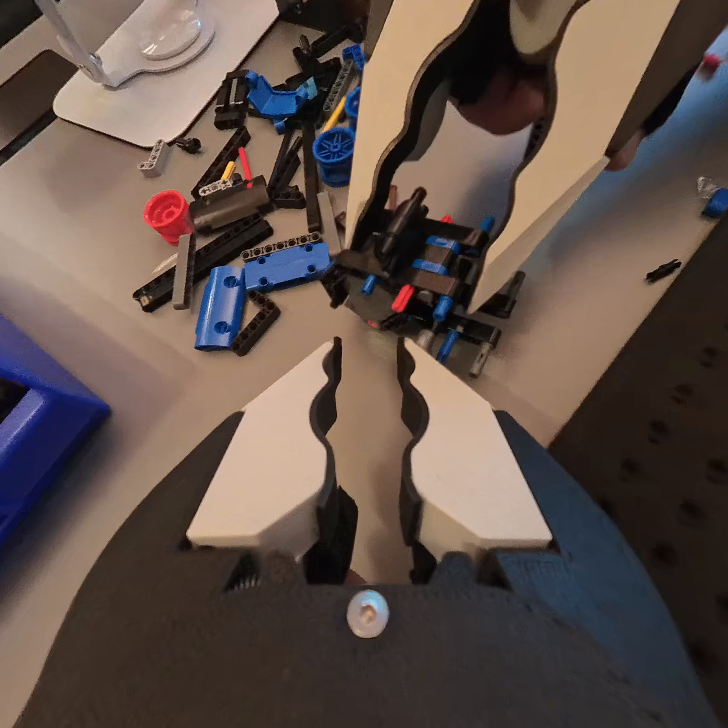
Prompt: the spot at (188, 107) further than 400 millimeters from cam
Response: no

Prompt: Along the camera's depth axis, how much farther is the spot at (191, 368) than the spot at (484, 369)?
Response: By about 35 millimeters.

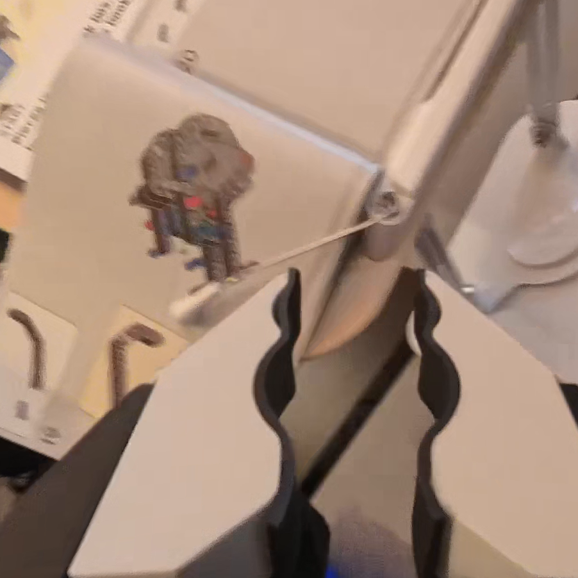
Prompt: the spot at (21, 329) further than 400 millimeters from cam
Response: no

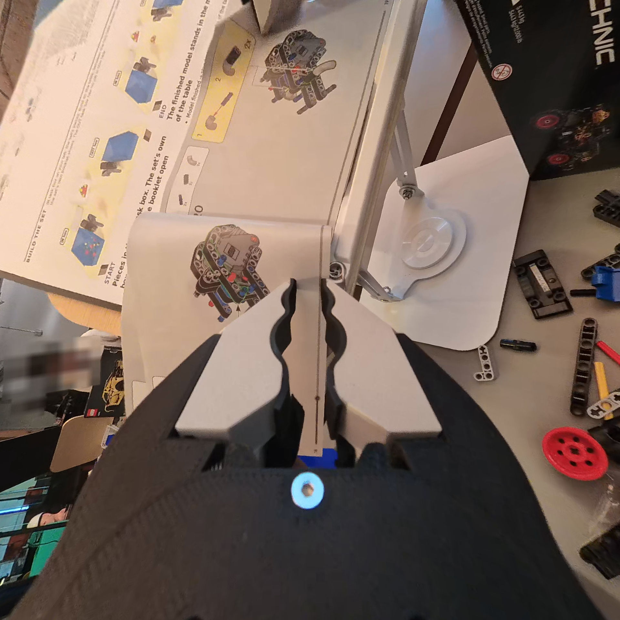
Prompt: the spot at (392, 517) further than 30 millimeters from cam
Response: yes

